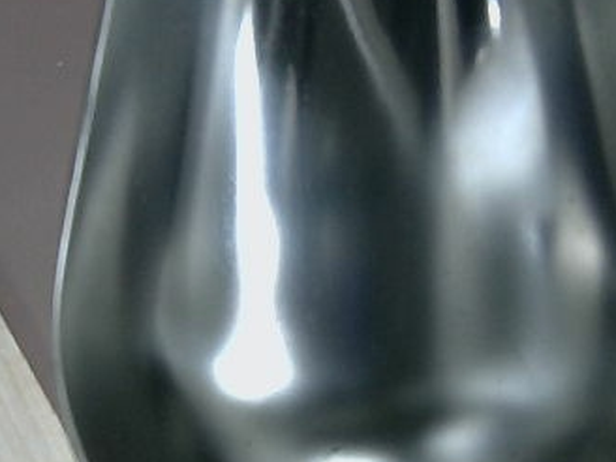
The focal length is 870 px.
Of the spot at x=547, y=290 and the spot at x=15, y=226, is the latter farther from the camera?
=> yes
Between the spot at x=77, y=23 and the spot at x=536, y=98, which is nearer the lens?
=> the spot at x=536, y=98
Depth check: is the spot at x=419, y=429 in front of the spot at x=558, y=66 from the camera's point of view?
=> yes
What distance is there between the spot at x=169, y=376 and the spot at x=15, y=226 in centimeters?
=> around 27.3 centimeters
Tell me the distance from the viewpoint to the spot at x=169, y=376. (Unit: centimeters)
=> around 11.0 centimeters
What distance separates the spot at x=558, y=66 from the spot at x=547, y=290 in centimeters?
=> around 3.5 centimeters
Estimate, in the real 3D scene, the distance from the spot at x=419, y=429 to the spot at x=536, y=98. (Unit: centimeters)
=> around 5.0 centimeters
